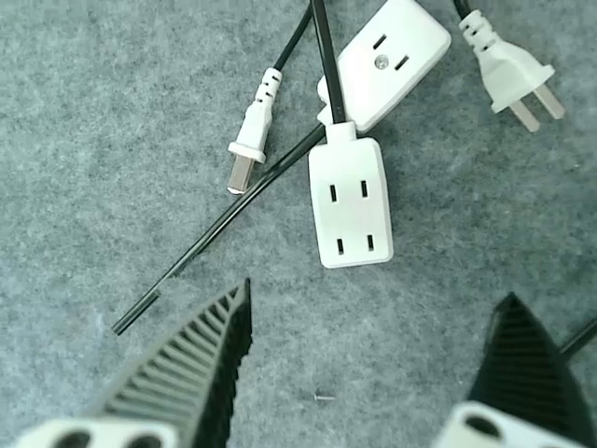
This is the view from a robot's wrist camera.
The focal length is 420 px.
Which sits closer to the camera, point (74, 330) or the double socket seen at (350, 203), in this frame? The double socket seen at (350, 203) is closer to the camera.
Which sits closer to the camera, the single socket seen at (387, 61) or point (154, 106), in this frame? The single socket seen at (387, 61) is closer to the camera.
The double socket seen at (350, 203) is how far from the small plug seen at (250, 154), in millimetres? Just about 46 millimetres.
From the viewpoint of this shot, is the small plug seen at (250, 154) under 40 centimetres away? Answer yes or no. yes
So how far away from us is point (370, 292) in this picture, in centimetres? Estimated at 18.8 centimetres.
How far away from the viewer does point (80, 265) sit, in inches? That's 7.8 inches.
